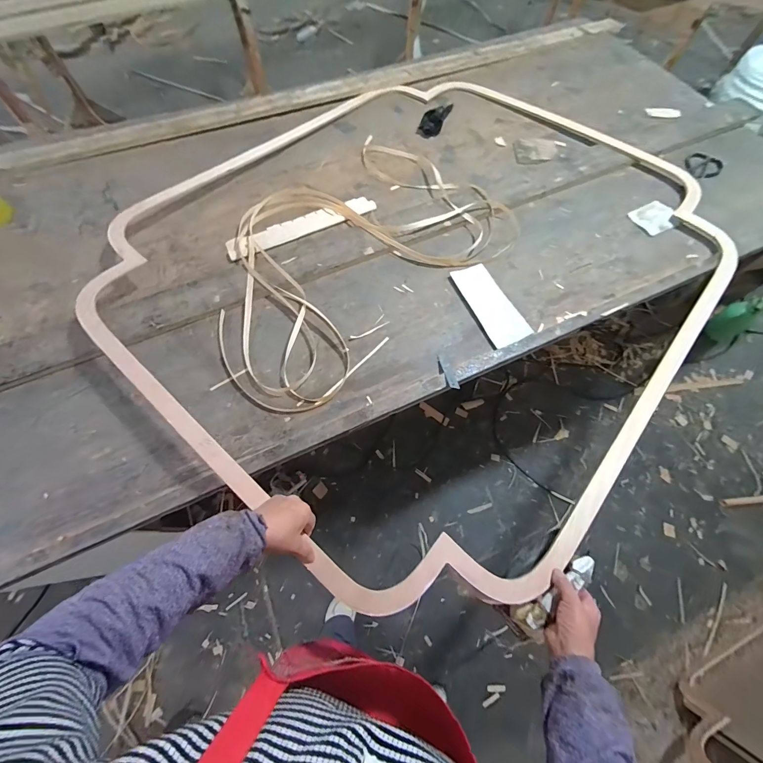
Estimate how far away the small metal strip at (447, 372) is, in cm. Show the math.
Opposite edges: (440, 354), (456, 389)
Actual span ≈ 8.3 cm
Span in the image = sqrt((456 - 440)^2 + (389 - 354)^2) = 38 px
Focal length ≈ 340 px
Depth = focal length * actual span / span in the image = 340 * 8.3 / 38 = 74.3 cm
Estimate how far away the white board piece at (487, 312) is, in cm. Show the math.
Opposite edges: (468, 267), (516, 342)
Actual span ≈ 21.4 cm
Span in the image = sqrt((516 - 468)^2 + (342 - 267)^2) = 89 px
Depth = focal length * actual span / span in the image = 340 * 21.4 / 89 = 81.8 cm
